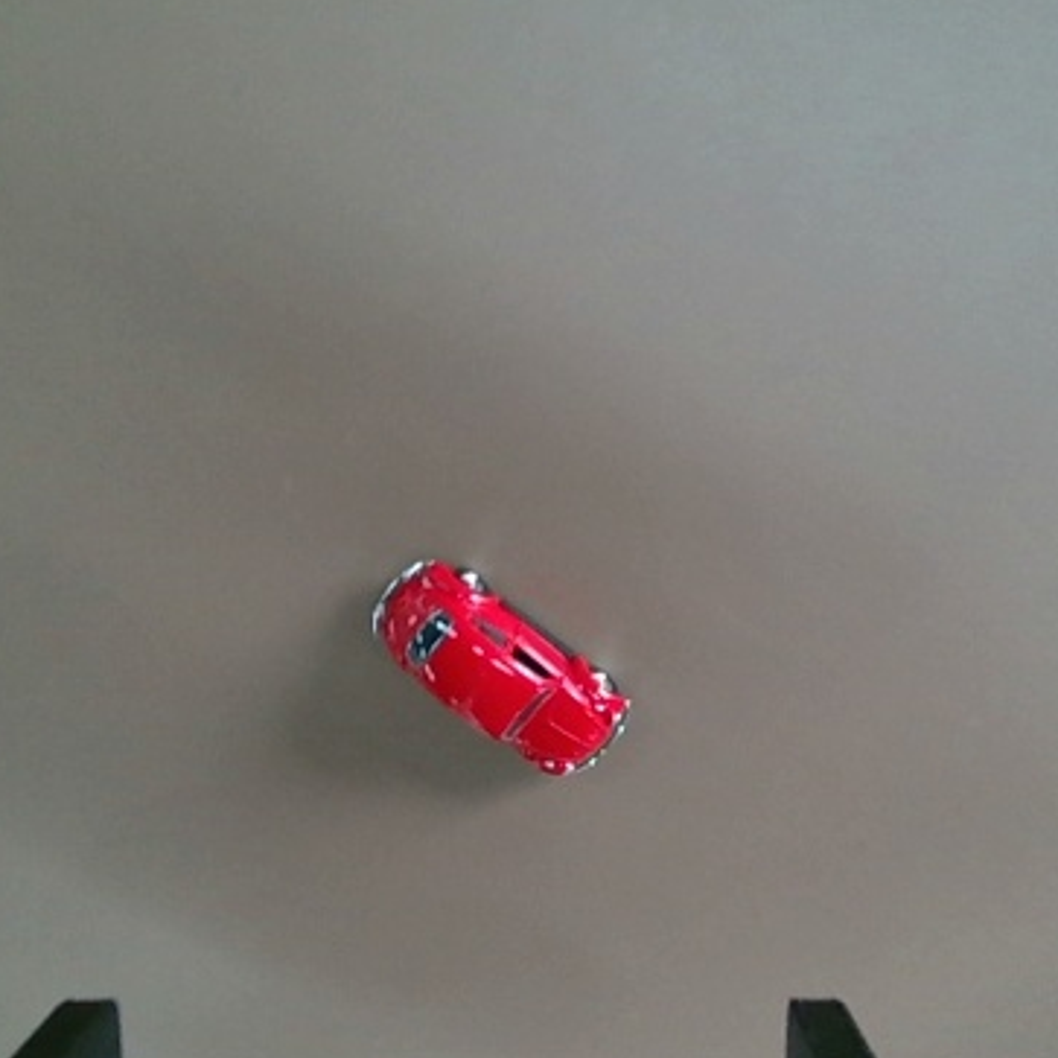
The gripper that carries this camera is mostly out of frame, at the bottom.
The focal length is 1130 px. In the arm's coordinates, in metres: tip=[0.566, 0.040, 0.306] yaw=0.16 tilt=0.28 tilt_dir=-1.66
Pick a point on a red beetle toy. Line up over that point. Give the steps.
Red beetle toy: at (482, 657)
Where the gripper would land: (554, 480)
Gap right in the picture ≈ -0.027 m
Gap up in the picture ≈ -0.060 m
Picture right, in the arm's axes = (cos(yaw), sin(yaw)) = (cos(0.16), sin(0.16)) = (0.987, 0.159)
Picture up, in the arm's axes = (-sin(yaw), cos(yaw)) = (-0.159, 0.987)
Move = gap right * picture right + gap up * picture up = -0.027 * (0.987, 0.159) + (-0.060) * (-0.159, 0.987) = (-0.017, -0.064) m
Target = tip + move = (0.566, 0.040) + (-0.017, -0.064) = (0.549, -0.024) m
Distance to move = sqrt((-0.017)^2 + (-0.064)^2) = 0.066 m
Lined up before moving (within 0.02 m)? 0.066 >= 0.02, so no
